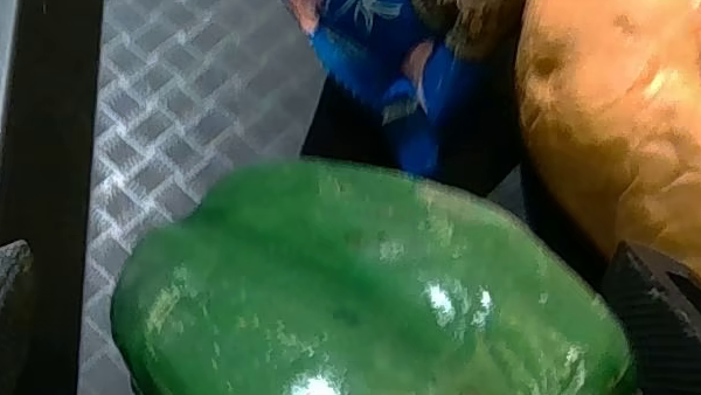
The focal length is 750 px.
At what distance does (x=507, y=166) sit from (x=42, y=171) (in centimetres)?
11.9

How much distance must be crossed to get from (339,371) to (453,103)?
8.6 centimetres

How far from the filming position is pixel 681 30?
14.8 centimetres

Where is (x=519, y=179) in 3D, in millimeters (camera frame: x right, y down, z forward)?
(41, -4, 193)

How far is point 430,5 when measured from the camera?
162 mm

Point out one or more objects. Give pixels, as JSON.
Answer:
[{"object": "black tray", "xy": [199, 64]}]

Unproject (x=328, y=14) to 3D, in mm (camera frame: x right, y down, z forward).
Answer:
(-5, -38, 165)

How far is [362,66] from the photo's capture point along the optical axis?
0.172 metres

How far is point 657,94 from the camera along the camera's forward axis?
146 millimetres

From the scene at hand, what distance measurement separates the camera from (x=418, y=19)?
164mm

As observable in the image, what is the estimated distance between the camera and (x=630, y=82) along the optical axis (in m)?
0.148

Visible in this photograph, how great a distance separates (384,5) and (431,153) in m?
0.036

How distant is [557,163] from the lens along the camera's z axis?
6.25 inches

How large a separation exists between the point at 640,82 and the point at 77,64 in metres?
0.146

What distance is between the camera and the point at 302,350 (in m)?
0.106
